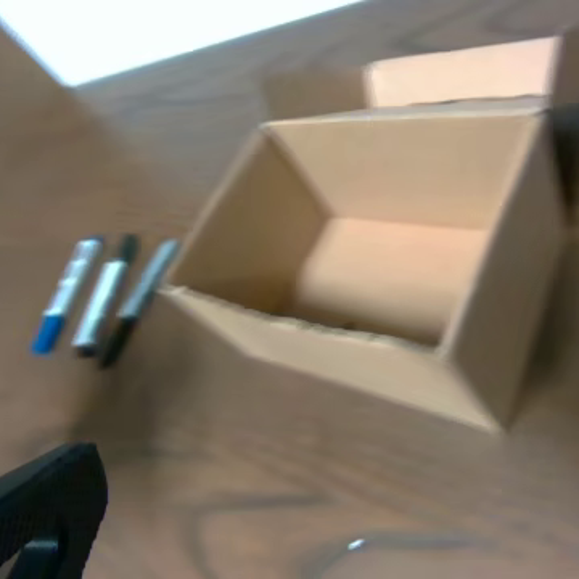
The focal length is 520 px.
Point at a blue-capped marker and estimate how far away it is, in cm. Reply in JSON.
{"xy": [87, 248], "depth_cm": 56.2}
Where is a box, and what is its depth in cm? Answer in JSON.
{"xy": [364, 267], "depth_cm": 38.2}
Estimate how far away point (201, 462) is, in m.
0.356
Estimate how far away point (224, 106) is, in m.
0.620
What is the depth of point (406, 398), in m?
0.294
